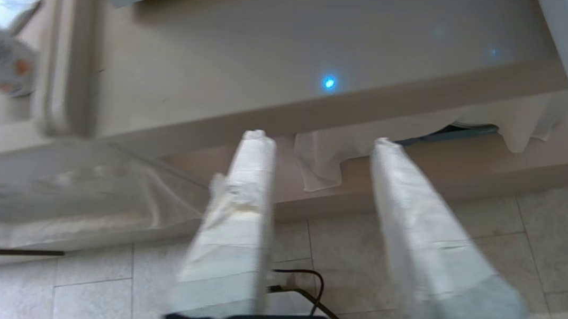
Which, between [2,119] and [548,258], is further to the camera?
[548,258]

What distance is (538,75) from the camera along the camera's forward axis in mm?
279

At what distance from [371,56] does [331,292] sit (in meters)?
0.885

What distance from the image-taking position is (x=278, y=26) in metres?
0.311

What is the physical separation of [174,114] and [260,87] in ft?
0.264

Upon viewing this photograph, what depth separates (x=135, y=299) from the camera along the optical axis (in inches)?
46.12

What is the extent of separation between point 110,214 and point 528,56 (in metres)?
0.867

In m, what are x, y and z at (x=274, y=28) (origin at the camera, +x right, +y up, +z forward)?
(-0.009, 0.116, 0.312)

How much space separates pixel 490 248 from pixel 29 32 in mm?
1122

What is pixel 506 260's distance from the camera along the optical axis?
37.61 inches

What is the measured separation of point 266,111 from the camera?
29.8 centimetres

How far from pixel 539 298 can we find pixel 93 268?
142.4 cm

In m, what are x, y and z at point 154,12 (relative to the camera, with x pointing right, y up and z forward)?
(-0.127, 0.145, 0.348)

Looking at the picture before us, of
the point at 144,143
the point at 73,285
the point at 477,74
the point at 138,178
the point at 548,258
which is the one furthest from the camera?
the point at 73,285

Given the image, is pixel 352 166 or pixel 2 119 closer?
pixel 2 119

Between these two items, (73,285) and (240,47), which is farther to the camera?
(73,285)

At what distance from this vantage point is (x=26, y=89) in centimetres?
34.0

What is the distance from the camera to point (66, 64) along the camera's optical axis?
31.7 cm

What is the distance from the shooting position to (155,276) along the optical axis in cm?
117.2

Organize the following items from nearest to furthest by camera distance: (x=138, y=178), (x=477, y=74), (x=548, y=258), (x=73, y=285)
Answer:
(x=477, y=74)
(x=138, y=178)
(x=548, y=258)
(x=73, y=285)

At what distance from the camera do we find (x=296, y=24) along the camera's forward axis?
308 millimetres

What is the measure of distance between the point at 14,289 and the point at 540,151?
1.709 metres

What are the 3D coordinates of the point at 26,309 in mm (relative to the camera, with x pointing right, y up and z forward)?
(-936, -545, 1258)
